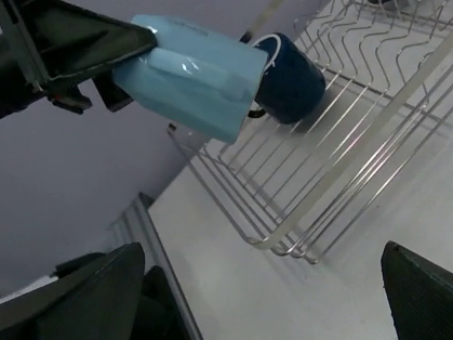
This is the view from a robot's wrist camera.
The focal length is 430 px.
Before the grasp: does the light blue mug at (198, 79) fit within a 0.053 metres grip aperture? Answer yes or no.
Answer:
No.
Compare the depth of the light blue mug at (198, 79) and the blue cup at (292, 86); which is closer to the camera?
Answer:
The light blue mug is nearer.
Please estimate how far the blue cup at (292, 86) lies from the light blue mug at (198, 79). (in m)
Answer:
~0.223 metres
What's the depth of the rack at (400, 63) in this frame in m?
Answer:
About 0.526 metres from the camera.
